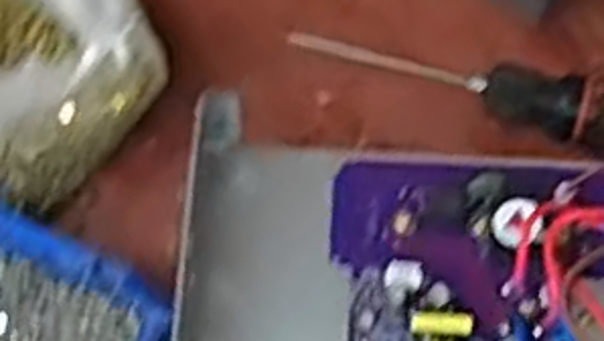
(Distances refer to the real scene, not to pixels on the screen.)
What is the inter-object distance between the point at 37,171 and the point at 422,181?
235 mm

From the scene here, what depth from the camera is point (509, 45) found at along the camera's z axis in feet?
2.330

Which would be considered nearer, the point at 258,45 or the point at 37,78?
the point at 37,78

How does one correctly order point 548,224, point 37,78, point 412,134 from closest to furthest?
1. point 548,224
2. point 37,78
3. point 412,134

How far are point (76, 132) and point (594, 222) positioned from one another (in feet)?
0.965

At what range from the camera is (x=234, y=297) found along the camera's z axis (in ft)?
1.750

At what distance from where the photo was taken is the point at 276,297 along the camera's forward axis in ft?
1.749

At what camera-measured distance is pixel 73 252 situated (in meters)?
0.610

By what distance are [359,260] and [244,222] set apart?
58mm

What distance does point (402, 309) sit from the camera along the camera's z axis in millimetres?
512

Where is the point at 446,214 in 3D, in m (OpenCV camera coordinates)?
(0.067, 0.020, 0.530)

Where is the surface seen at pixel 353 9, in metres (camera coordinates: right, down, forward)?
(0.033, -0.101, 0.731)

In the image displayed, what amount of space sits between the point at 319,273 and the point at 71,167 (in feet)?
0.628

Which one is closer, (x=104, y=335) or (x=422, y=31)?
(x=104, y=335)

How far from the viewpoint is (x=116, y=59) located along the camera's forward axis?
61.0cm

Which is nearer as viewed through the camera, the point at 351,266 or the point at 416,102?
the point at 351,266

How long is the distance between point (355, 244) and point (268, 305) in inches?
1.92

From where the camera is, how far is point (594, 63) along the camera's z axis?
2.293 ft

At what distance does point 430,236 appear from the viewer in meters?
0.530

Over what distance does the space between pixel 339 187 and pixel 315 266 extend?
0.040 meters

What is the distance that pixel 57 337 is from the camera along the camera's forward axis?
25.51 inches

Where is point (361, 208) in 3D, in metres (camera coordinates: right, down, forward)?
(0.028, 0.017, 0.539)

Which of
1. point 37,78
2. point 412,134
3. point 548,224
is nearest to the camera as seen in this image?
point 548,224
